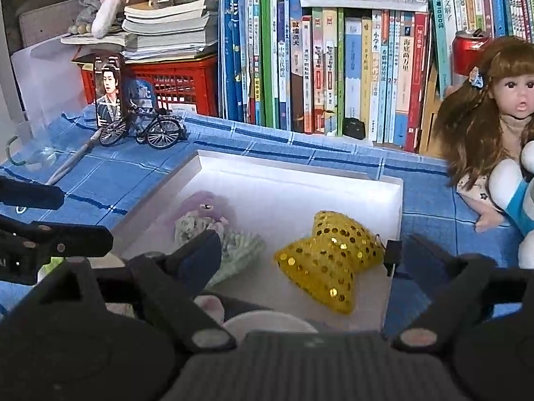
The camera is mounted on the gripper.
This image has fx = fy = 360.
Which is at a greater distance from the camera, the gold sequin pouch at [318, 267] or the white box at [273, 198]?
white box

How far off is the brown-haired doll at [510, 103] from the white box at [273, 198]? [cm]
32.8

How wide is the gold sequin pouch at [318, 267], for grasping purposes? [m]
0.048

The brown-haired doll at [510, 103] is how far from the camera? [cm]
40.2

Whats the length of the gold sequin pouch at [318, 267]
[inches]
2.8

